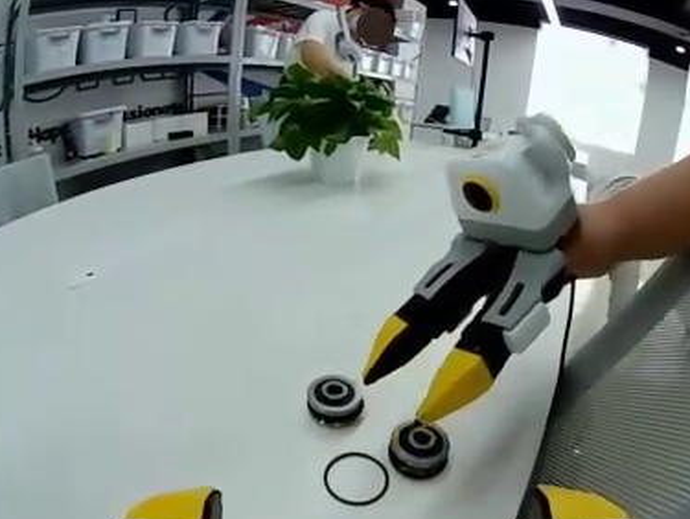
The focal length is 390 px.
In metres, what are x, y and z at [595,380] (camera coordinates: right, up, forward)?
(0.243, -0.112, 0.309)

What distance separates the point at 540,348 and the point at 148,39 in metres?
2.410

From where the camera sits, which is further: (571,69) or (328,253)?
(571,69)

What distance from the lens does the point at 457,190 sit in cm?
24.0

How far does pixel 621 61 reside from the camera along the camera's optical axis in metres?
3.874

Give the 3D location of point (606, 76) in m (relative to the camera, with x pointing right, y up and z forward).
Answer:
(3.445, 2.712, 4.067)

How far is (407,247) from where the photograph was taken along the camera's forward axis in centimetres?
61.2

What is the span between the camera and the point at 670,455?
158 mm

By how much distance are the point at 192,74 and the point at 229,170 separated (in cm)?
211.4

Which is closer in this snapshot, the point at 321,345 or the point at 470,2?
the point at 321,345

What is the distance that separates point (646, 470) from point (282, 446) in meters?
0.260

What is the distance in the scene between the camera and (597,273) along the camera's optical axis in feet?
0.803

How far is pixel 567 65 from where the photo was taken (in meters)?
4.343

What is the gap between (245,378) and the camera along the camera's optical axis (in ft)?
1.052

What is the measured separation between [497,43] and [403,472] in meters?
6.158

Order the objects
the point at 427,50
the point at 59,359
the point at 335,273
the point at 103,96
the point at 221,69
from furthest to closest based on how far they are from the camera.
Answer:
the point at 427,50 > the point at 221,69 > the point at 103,96 > the point at 335,273 > the point at 59,359

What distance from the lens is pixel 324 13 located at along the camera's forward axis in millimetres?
1525

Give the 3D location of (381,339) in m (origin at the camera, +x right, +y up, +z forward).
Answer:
(0.024, -0.053, 0.253)

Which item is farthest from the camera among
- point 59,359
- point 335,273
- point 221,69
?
point 221,69

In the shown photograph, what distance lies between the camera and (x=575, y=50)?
4.221 meters

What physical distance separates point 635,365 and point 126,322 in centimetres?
51.7

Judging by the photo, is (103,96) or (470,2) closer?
(103,96)

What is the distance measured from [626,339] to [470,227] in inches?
7.94
